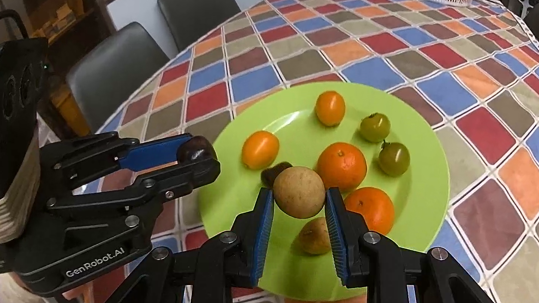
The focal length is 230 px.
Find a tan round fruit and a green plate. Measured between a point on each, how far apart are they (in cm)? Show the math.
Tan round fruit: at (298, 190), depth ~ 11.2 cm
Green plate: at (419, 193), depth ~ 16.1 cm
Offset across the image ~ 9.7 cm
Depth offset = 16.1 - 11.2 = 4.9 cm
Total distance = sqrt(offset across the image**2 + depth offset**2) = sqrt(9.7**2 + 4.9**2) = 10.9 cm
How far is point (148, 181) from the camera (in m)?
0.097
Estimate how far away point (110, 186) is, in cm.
23.3
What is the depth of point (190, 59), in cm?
44.0
